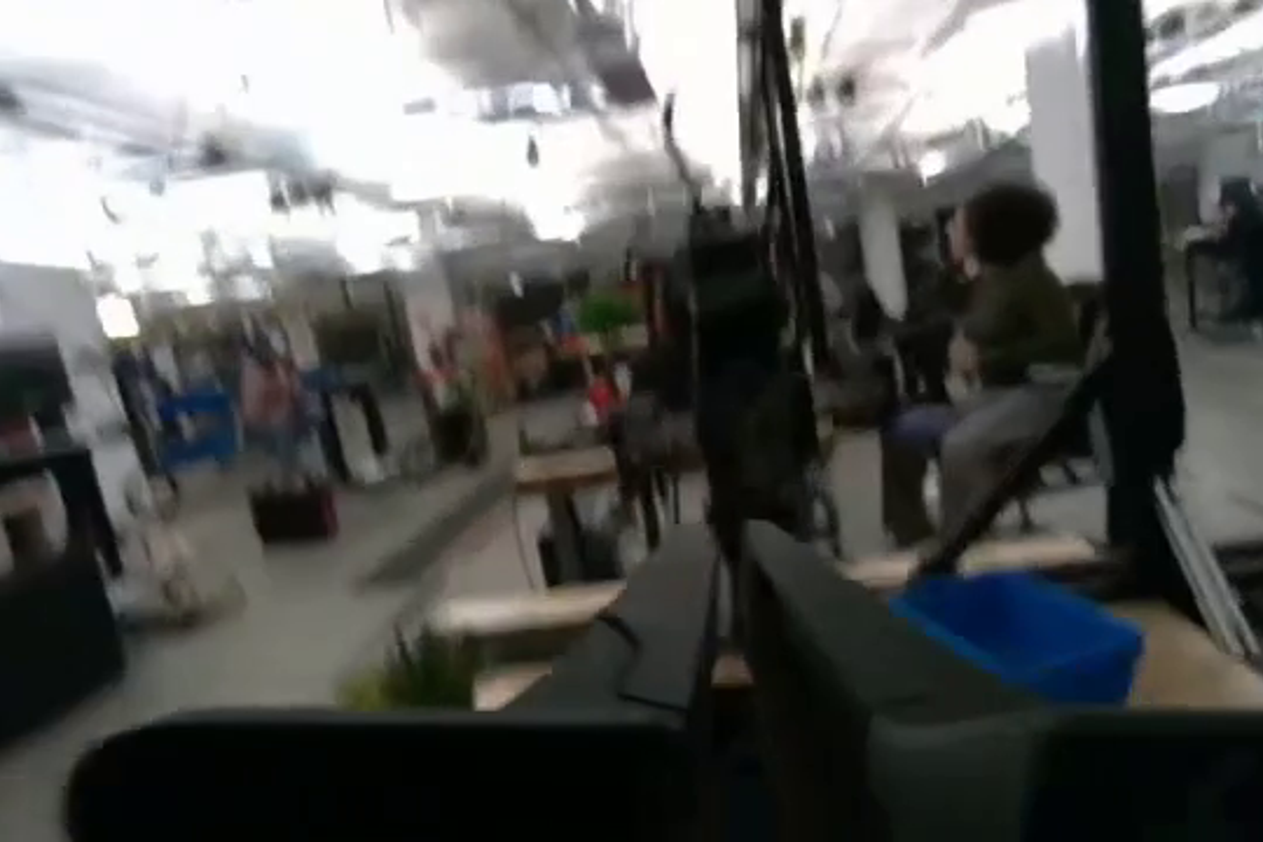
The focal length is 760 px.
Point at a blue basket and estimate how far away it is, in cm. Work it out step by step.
Position in the image: (1020, 627)
Endpoints: (925, 580), (1130, 682)
Apparent size = sqrt((1130 - 925)**2 + (682 - 580)**2) = 229 px
True size ~ 16.3 cm
Distance from the camera = focal length * true size / apparent size = 760 * 16.3 / 229 = 54.1 cm
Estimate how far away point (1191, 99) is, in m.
4.307
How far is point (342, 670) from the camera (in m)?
2.785
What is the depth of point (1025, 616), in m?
0.596
